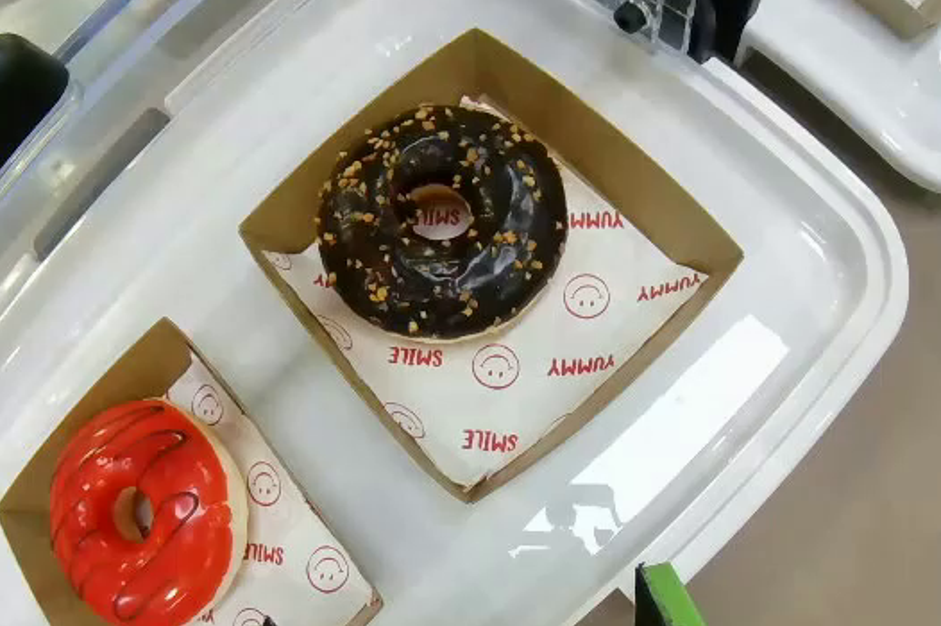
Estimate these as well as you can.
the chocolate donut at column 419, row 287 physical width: 9cm
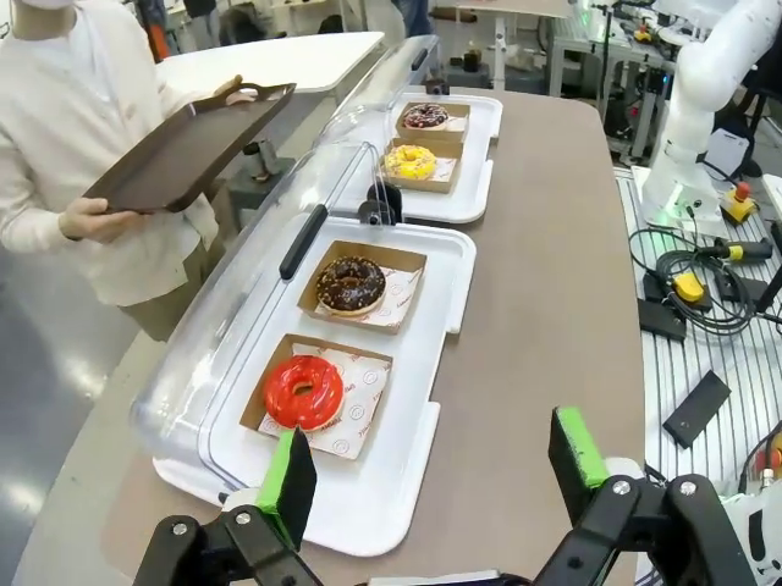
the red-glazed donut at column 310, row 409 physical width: 9cm
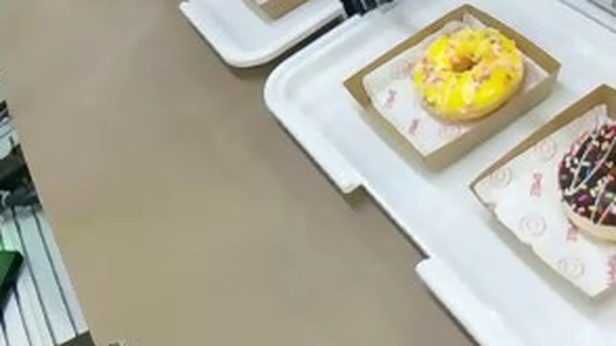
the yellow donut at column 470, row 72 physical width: 9cm
